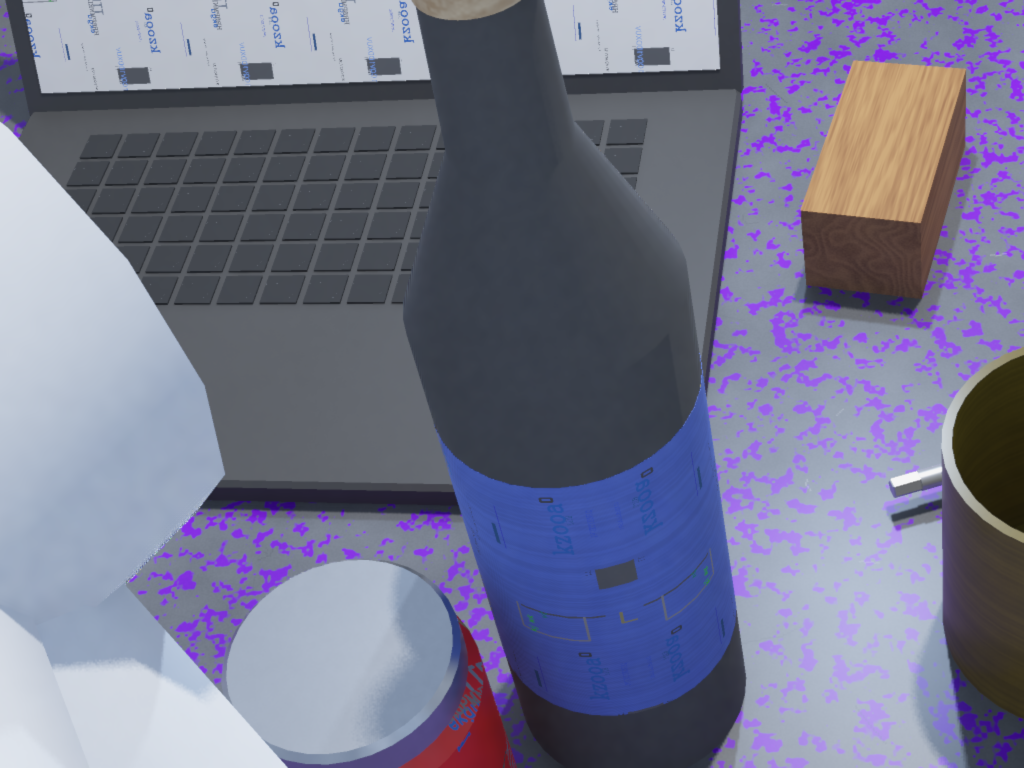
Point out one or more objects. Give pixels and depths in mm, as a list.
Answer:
- jar (364, 673): 517 mm

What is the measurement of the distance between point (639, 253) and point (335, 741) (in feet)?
0.523

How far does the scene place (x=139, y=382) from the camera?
0.264 meters

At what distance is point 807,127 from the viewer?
0.793m

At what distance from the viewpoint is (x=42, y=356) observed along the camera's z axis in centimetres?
25.1

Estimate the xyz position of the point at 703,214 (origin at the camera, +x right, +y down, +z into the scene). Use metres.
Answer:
(0.078, -0.069, 0.750)

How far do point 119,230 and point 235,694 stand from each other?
0.341 meters

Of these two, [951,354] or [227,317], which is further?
[227,317]

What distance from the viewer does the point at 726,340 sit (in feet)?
2.350

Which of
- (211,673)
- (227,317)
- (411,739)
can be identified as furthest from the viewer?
(227,317)

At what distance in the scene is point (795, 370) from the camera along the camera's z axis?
2.294 feet

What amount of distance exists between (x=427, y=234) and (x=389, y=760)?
0.486 feet

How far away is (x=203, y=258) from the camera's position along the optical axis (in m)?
0.784

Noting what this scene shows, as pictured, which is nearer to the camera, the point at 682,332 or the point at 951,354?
the point at 682,332

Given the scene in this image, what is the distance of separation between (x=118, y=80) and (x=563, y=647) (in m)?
0.439

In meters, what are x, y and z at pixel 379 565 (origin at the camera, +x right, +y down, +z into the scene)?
(-0.039, 0.054, 0.542)

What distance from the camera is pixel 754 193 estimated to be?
30.34 inches

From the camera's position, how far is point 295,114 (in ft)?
2.766
